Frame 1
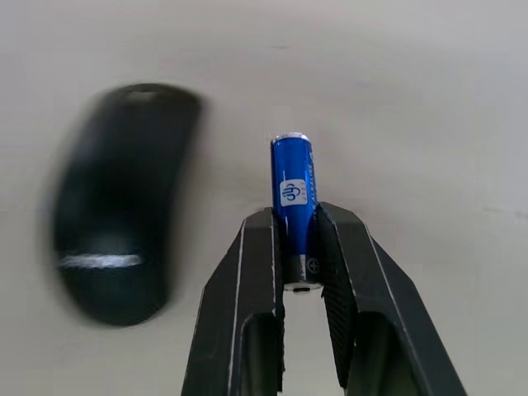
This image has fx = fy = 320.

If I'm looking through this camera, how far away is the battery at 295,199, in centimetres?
9.1 cm.
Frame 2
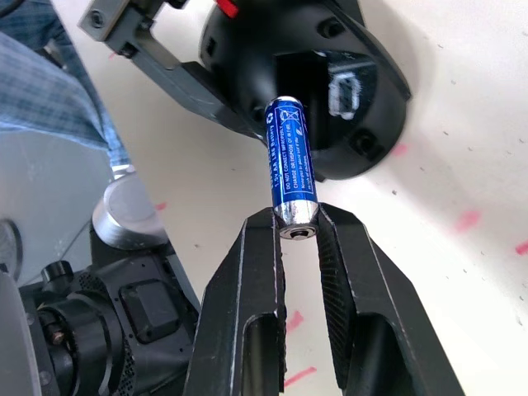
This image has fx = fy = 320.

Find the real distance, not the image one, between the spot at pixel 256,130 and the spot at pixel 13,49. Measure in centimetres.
63.9 cm.
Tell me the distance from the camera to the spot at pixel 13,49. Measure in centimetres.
54.7 cm.
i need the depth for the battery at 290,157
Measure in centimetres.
10.1 cm.
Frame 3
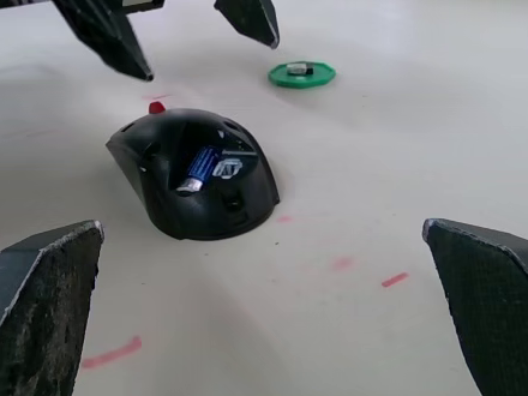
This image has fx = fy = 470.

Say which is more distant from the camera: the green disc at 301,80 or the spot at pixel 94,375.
The green disc at 301,80.
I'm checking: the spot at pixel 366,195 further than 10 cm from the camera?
Yes.
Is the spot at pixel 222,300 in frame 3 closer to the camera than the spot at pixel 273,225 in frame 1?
No.
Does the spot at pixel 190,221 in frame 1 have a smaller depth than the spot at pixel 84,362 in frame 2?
Yes.
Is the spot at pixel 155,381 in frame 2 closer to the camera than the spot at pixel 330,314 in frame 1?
No.
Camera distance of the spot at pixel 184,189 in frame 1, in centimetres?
14.3 cm.
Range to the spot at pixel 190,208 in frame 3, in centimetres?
19.5 cm.
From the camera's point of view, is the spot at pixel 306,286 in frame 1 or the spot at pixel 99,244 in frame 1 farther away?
The spot at pixel 99,244 in frame 1.
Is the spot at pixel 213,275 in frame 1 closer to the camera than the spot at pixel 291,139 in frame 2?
Yes.
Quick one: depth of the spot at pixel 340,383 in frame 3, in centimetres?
13.5 cm.
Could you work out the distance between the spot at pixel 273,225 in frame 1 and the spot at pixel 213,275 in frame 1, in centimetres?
2.3 cm.
